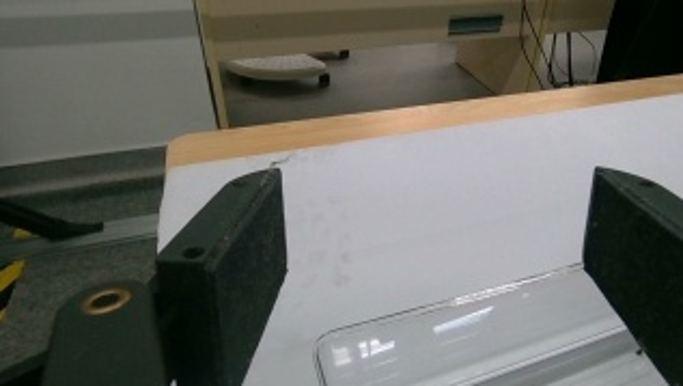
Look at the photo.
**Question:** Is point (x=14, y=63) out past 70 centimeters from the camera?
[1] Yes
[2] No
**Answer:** [1] Yes

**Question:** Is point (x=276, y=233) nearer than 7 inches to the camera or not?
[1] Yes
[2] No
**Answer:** [1] Yes

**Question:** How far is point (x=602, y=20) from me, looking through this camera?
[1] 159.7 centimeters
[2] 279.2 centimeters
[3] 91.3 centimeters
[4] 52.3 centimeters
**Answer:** [1] 159.7 centimeters

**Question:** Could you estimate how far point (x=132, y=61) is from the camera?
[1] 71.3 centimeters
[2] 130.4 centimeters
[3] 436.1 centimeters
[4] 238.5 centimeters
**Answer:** [2] 130.4 centimeters

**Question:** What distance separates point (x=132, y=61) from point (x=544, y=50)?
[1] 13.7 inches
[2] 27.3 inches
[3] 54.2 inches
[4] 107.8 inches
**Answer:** [3] 54.2 inches

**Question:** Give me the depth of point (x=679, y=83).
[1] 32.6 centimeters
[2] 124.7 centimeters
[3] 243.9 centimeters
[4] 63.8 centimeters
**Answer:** [4] 63.8 centimeters

